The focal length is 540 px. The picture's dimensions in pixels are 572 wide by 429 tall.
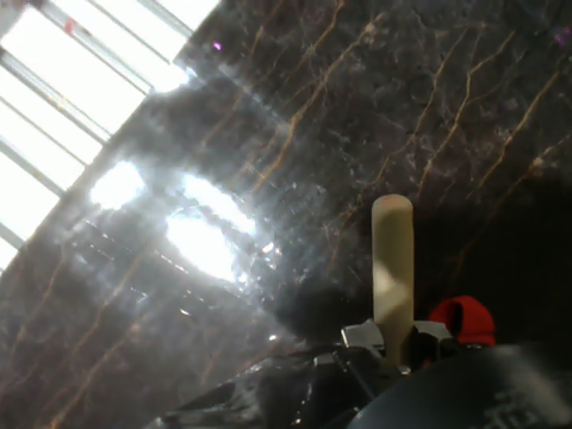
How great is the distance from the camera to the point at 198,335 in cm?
36.5

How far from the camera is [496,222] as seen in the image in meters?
0.368

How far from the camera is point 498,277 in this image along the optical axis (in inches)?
14.48

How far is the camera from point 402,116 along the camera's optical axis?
0.370 metres

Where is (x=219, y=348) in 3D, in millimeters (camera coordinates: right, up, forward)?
(-45, -90, 365)

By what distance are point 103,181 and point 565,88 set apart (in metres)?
0.323

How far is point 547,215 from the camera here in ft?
1.210

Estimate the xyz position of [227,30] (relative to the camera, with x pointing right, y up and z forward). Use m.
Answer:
(-0.040, 0.126, 0.371)

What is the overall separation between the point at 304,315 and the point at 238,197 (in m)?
0.092

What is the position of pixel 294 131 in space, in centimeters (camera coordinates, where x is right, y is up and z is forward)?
(0.6, 5.7, 36.9)

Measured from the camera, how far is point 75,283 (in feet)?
1.200

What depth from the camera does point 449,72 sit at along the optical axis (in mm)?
370

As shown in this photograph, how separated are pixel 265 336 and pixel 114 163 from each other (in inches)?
6.09

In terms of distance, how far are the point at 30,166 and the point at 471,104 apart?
0.991ft

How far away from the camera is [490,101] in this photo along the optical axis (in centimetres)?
37.0

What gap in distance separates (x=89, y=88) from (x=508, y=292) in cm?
31.7

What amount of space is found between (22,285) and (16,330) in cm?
3.0

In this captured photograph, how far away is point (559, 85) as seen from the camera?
370 millimetres
